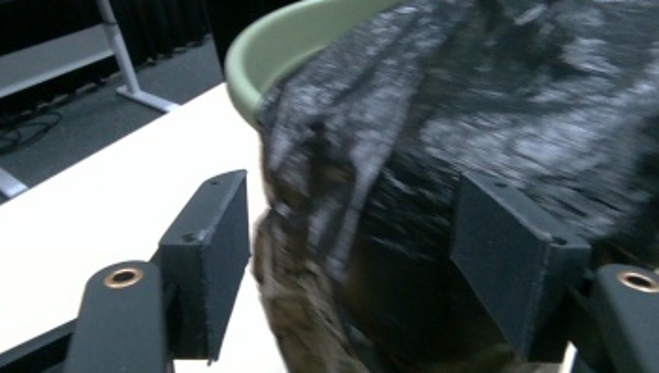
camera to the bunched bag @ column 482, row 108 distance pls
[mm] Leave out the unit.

129

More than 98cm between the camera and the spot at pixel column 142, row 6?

Yes

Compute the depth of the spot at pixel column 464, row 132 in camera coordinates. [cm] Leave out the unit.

12.3

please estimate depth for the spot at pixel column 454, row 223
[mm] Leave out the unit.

95

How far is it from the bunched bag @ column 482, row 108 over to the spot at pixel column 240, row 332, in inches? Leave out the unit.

9.5

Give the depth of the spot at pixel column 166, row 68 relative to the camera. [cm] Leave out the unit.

238.8

